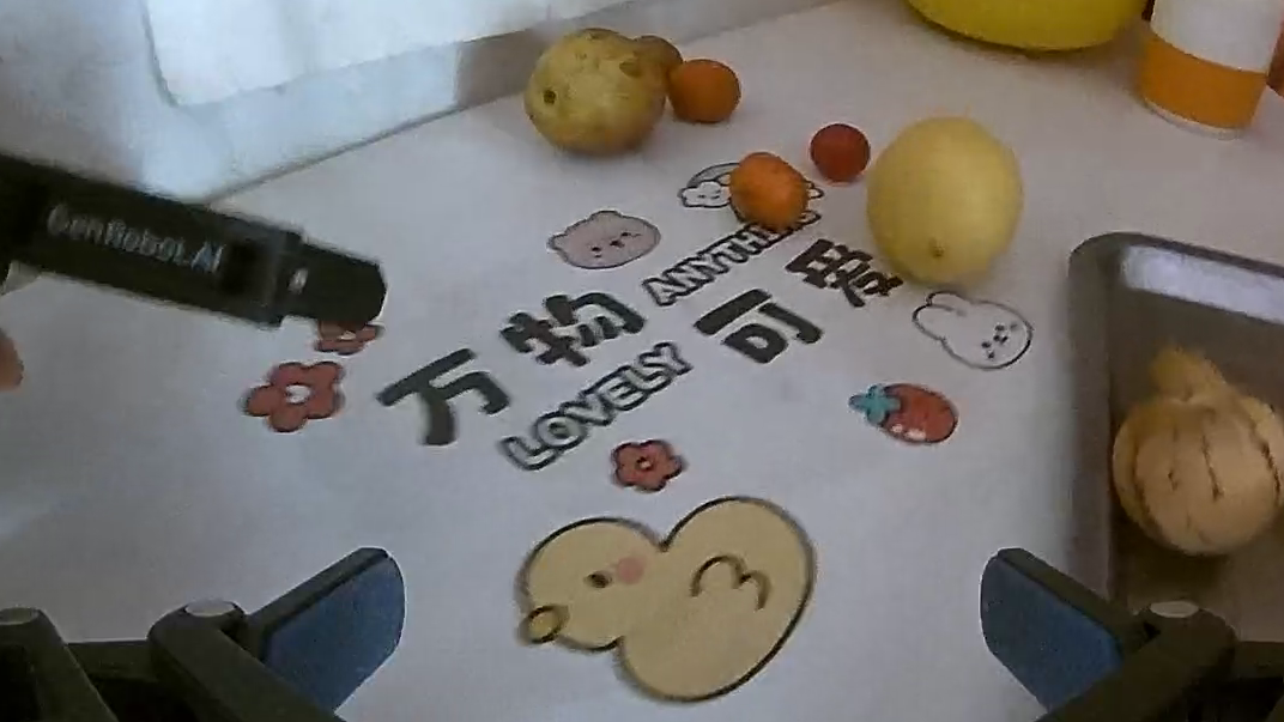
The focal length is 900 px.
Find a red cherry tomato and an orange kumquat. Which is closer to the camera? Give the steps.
Red cherry tomato: at (840, 150), depth ≈ 36.3 cm
Orange kumquat: at (769, 186), depth ≈ 32.3 cm
Compare the depths: 32.3 < 36.3
Closer to the camera: orange kumquat
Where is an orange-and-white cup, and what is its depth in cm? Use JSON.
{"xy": [1210, 43], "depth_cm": 42.4}
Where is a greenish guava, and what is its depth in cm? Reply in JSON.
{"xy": [593, 91], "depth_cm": 34.1}
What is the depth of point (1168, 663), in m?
0.073
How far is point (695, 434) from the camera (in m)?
0.248
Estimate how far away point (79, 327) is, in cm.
26.5
